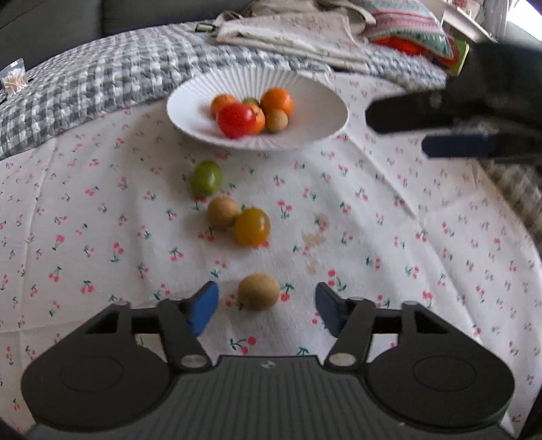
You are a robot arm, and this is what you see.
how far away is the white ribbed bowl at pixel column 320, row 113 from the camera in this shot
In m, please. 0.284
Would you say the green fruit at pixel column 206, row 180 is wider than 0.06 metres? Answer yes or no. No.
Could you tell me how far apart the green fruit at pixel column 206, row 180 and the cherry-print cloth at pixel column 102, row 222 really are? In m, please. 0.109
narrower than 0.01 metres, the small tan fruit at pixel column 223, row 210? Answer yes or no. No.
